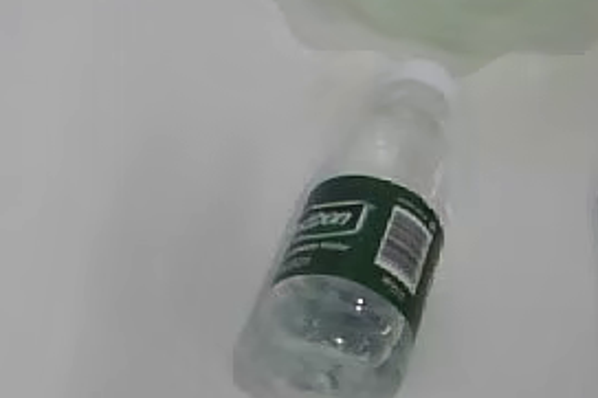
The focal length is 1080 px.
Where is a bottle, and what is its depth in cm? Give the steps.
Pixel: (330, 330)
Endpoints: (301, 210), (432, 269)
Span in the image = √((432 − 301)² + (269 − 210)²) = 144 px
Real span ≈ 5.4 cm
Distance from the camera = focal length × real span ÷ span in the image = 1080 × 5.4 ÷ 144 = 40.5 cm
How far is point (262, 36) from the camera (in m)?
0.558
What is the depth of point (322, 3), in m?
0.573
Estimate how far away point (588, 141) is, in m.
0.505
